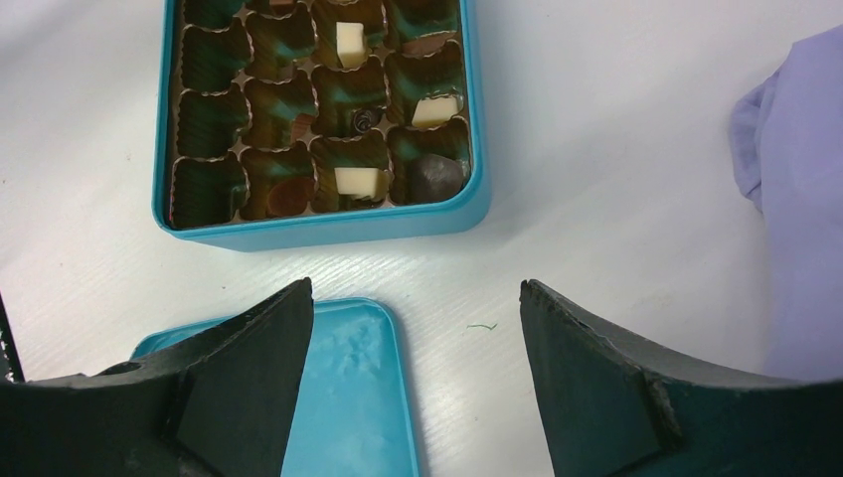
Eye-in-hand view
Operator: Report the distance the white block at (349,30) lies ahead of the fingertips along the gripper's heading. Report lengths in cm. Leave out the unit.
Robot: 17.3
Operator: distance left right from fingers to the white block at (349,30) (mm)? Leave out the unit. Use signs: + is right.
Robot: -40
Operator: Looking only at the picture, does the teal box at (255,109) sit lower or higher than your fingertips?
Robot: higher
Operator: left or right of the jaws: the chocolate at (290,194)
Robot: left
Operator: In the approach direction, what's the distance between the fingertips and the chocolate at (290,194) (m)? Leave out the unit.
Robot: 0.101
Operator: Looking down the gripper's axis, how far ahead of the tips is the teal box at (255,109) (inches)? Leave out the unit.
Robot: 5.4
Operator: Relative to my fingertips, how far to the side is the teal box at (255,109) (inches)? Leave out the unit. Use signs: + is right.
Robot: -3.7
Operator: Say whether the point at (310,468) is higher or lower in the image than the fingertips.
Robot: lower
